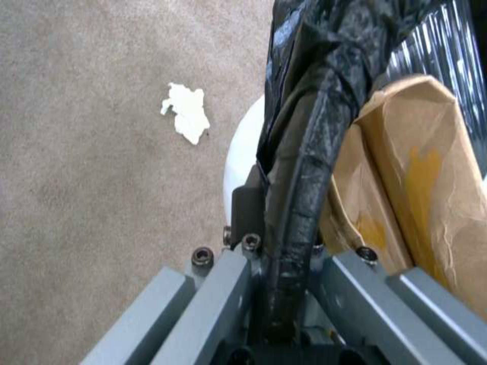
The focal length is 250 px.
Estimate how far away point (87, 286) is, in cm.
39.9
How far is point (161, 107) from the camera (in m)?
0.528
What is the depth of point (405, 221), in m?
0.137
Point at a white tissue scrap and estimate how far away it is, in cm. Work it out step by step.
Location: (192, 122)
Edge pixels: (174, 125), (201, 89)
Span in the image = √((201 - 174)² + (125 - 89)²) = 45 px
Physical span ≈ 9.6 cm
Distance from the camera = focal length × physical span / span in the image = 250 × 9.6 / 45 = 53.3 cm
